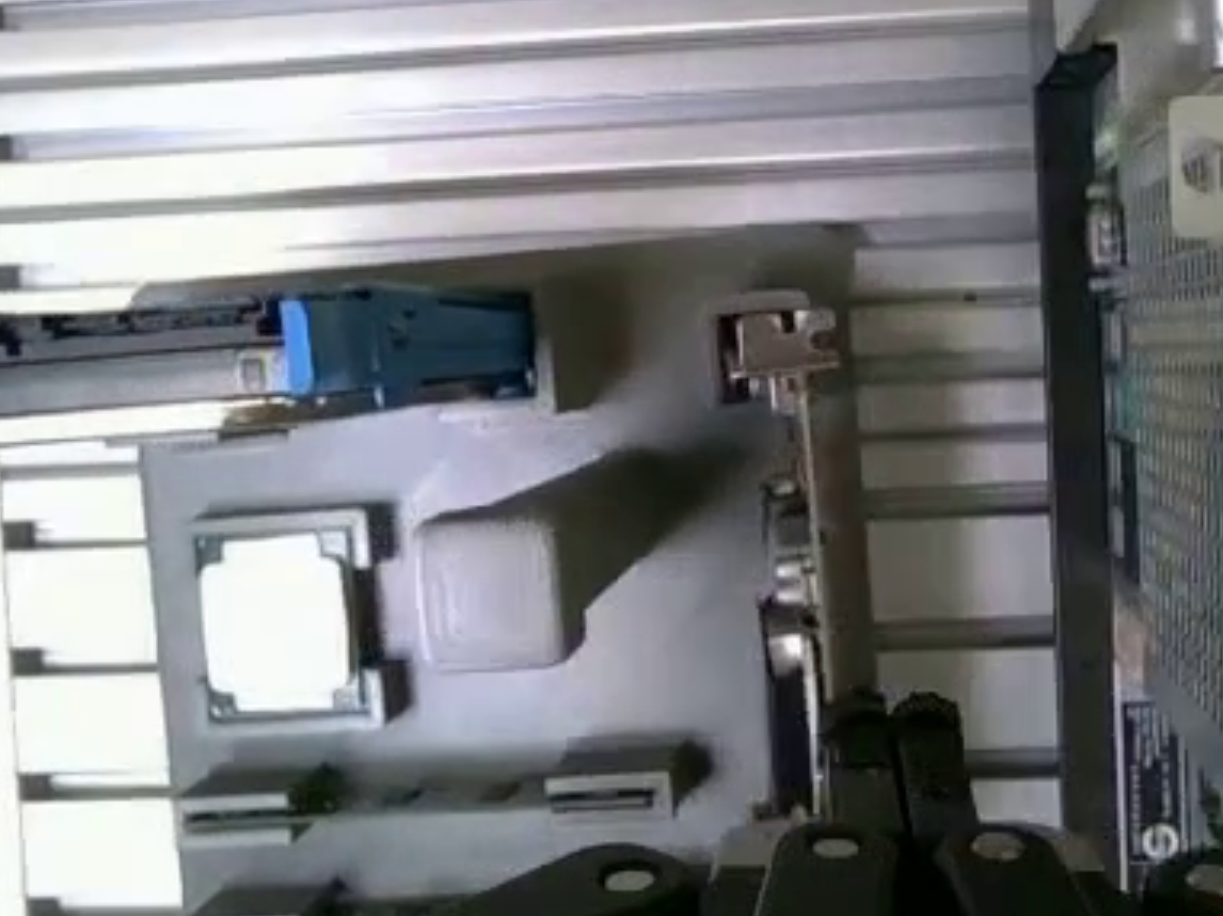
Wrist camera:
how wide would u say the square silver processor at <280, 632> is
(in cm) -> 4.5 cm
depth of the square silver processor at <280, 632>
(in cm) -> 36.2 cm
